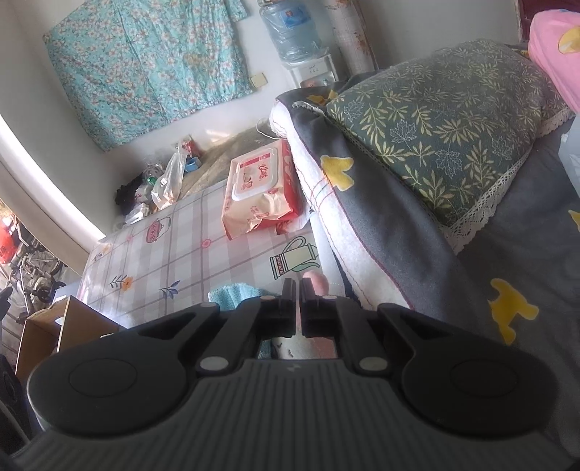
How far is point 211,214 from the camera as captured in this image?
0.500m

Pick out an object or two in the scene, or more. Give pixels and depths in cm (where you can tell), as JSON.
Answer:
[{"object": "cardboard box", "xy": [47, 333]}, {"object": "green leaf-print pillow", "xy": [442, 126], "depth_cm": 27.7}]

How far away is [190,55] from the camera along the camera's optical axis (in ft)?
4.493

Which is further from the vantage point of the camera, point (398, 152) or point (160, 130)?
point (160, 130)

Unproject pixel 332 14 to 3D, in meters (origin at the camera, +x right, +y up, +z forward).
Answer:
(0.220, 1.193, 1.227)

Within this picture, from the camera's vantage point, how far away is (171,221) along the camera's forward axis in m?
0.543

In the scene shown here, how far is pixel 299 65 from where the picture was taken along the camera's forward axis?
1332 mm

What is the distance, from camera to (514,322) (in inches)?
6.83

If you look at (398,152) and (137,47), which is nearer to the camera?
(398,152)

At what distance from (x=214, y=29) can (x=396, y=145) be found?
1575 mm

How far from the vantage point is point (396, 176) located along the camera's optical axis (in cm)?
29.2

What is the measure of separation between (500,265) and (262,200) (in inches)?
12.21

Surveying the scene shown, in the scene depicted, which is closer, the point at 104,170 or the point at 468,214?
the point at 468,214

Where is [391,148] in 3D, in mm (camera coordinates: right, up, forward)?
(114, 86, 298)

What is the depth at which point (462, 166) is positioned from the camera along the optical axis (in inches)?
10.28

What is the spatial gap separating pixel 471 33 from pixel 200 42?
1.992 meters

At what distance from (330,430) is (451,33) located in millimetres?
2299

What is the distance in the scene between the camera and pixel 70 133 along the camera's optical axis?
132.6cm
